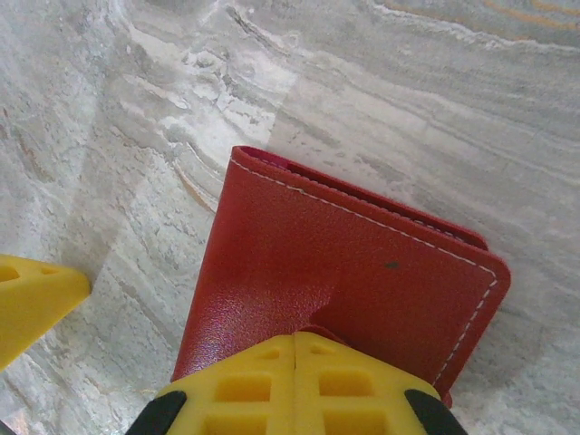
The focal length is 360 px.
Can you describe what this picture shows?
A red wallet-like item with pale stitching lies on a grey marbled surface, with yellow gripper parts at the edges of the view.
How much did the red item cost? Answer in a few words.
Can't tell from the photo.
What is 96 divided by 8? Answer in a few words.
It is 12.
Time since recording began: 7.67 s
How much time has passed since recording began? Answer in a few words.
7.67 s
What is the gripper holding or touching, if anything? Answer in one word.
Wallet
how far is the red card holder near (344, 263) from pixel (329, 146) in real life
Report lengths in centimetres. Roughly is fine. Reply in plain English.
A string stretched from pixel (329, 146) to the red card holder near (344, 263) would measure 3 cm.
